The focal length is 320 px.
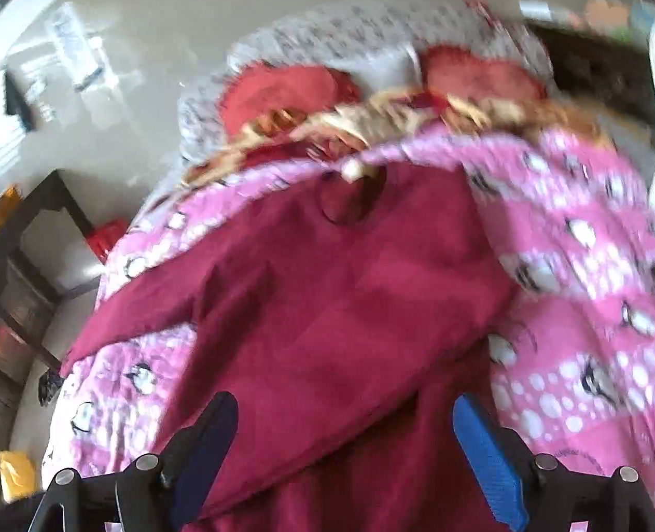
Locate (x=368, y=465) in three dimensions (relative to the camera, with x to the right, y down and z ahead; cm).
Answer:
(2.8, 14.0, 19.3)

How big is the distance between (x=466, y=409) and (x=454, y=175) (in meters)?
0.331

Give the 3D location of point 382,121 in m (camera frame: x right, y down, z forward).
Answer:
(0.094, -0.258, 0.519)

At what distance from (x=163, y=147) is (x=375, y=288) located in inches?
55.99

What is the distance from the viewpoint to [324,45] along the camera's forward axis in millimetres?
860

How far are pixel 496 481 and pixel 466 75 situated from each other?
1073 mm

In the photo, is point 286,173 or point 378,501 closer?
point 378,501

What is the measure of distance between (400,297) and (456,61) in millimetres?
963

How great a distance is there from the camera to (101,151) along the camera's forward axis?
1248mm

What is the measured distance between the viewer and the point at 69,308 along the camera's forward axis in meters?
1.627

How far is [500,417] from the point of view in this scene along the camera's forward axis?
19.6cm

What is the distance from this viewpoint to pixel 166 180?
940mm

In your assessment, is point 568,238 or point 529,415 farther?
point 568,238

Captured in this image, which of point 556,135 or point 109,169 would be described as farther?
point 109,169

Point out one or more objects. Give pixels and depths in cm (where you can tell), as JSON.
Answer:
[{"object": "pink penguin-print blanket", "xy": [614, 359], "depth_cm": 18.7}, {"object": "dark table", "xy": [7, 276]}, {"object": "grey patterned pillow", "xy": [339, 37], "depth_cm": 84.9}]

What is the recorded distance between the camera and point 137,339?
350 millimetres

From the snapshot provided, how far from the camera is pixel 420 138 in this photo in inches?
18.50

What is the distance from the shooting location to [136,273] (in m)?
0.488
